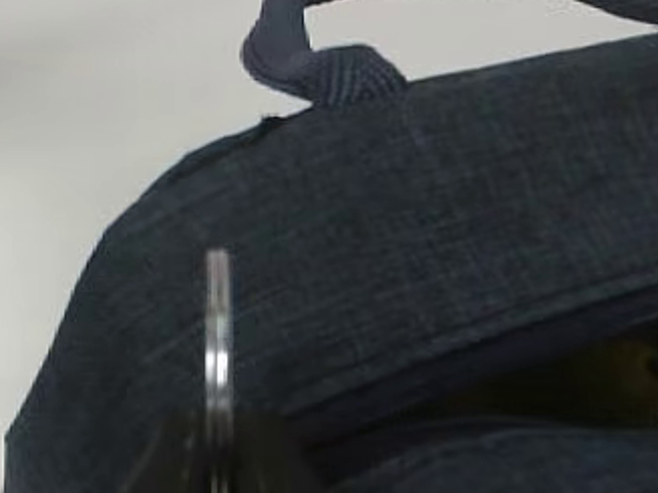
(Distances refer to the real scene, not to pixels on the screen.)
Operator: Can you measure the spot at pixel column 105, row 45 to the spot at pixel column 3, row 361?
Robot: 19.6 centimetres
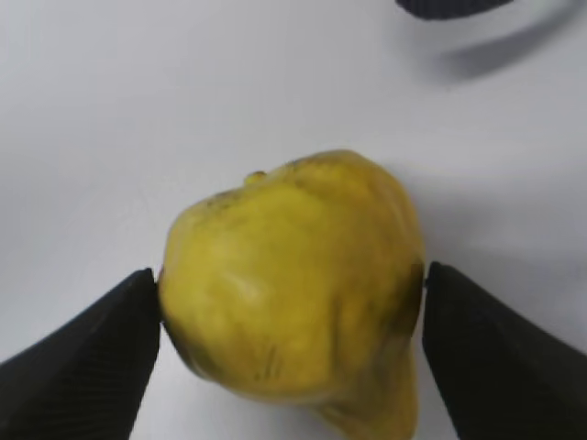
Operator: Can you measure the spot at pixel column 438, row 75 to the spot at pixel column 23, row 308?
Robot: 19.1 centimetres
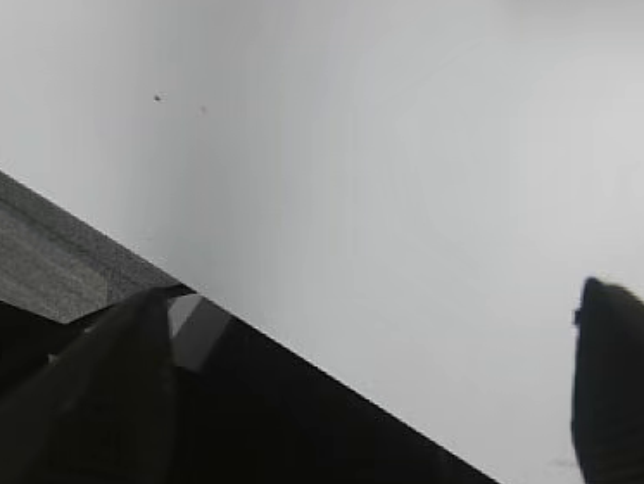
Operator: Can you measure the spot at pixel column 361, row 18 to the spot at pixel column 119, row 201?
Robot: 13.2 centimetres
